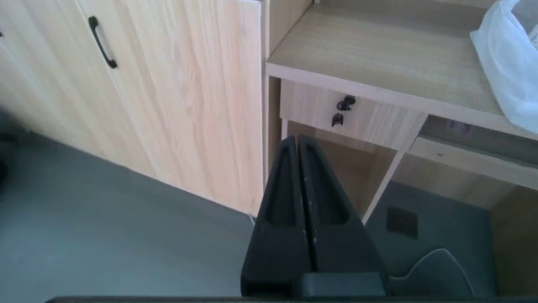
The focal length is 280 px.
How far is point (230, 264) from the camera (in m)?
0.975
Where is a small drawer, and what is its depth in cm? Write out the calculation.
Pixel: (383, 124)
Opposite edges: (281, 99), (417, 133)
Apparent size = √((417 − 281)² + (133 − 99)²) = 140 px
Actual size ≈ 27.8 cm
Distance = focal length × actual size / apparent size = 280 × 27.8 / 140 = 55.6 cm
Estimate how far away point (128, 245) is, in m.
1.010
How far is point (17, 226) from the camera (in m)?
1.053
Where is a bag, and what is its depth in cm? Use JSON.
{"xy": [505, 47], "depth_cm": 42.1}
